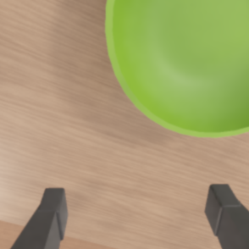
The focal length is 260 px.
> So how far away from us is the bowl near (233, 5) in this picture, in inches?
I'd say 5.4 inches.
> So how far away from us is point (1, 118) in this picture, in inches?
I'd say 6.4 inches.
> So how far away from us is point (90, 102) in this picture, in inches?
I'd say 6.4 inches.
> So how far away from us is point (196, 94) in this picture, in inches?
I'd say 6.0 inches.
